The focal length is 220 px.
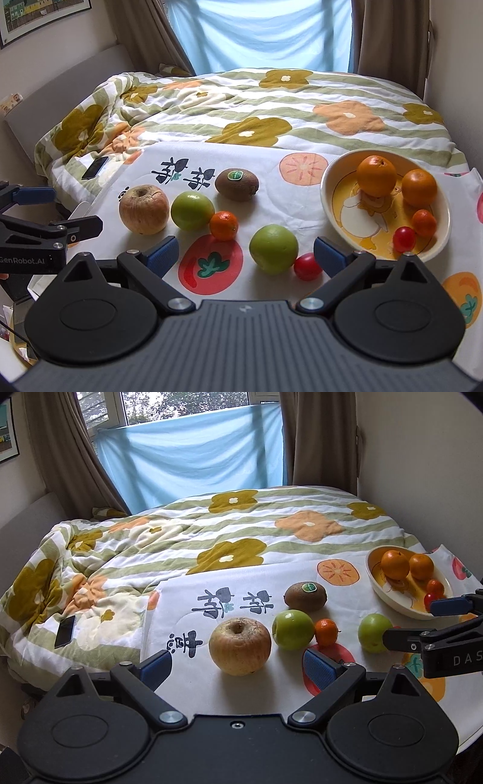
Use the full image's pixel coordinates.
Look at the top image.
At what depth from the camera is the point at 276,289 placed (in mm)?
226

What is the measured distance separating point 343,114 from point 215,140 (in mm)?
503

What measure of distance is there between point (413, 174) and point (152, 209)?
0.354m

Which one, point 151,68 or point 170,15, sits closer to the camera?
point 170,15

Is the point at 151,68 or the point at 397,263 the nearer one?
the point at 397,263

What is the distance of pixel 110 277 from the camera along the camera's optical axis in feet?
0.246

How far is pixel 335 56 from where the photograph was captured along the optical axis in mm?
1278

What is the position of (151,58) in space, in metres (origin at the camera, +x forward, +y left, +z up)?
(1.502, 0.742, 1.028)

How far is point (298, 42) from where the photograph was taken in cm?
127.8

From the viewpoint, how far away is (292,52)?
52.53 inches

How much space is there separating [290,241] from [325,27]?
1.527m

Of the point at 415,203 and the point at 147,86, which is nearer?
the point at 415,203

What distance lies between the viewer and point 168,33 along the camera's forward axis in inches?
52.01

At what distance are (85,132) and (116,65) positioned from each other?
0.776 metres

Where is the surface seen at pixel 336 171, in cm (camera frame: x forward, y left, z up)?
(30.5, -13.3, 2.0)

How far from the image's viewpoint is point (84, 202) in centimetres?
31.8

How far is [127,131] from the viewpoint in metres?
0.983
